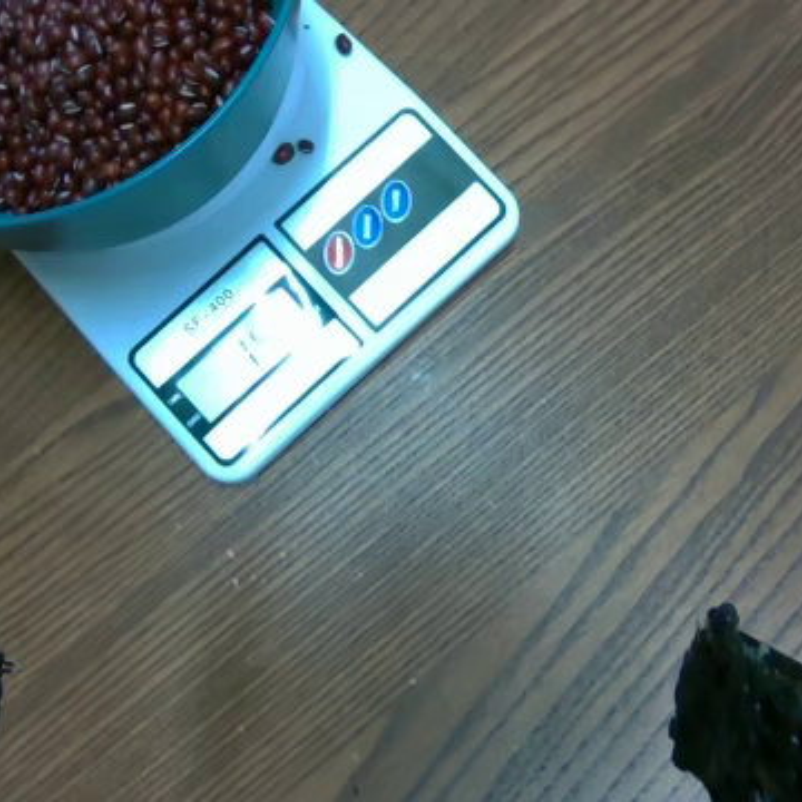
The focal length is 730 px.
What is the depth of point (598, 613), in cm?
25.5
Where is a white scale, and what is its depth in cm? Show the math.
Pixel: (246, 310)
Edges: (123, 377), (426, 107)
Size in the image = sqrt((426 - 123)^2 + (377 - 107)^2) = 406 px
Real size: about 15.1 cm
Depth = focal length * real size / size in the image = 730 * 15.1 / 406 = 27.2 cm
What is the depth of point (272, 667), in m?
0.26
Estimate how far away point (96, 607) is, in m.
0.27
